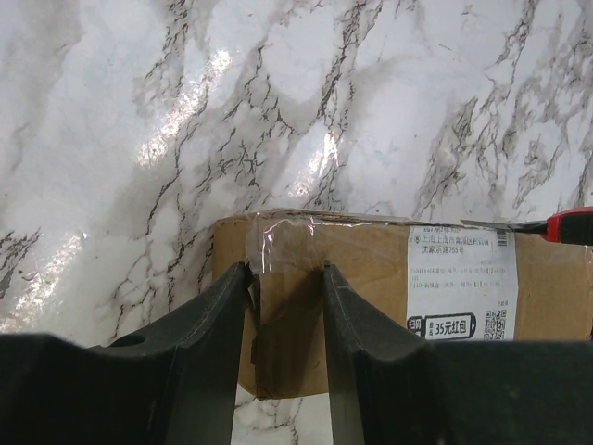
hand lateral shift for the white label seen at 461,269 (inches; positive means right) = 3.4
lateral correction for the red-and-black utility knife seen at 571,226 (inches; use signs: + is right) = 5.2
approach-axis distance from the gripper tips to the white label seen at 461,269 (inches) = 0.7
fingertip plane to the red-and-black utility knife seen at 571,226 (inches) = 1.0
